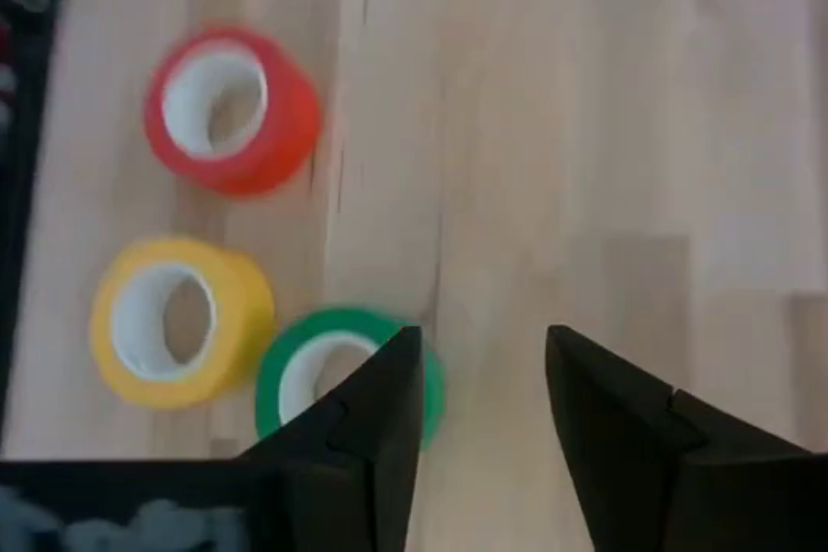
Can I get the width of the yellow tape roll at x=156, y=381?
[a] 7 centimeters
[b] 4 centimeters
a

Can I get the width of the red tape roll at x=225, y=58?
[a] 12 centimeters
[b] 3 centimeters
[c] 6 centimeters
c

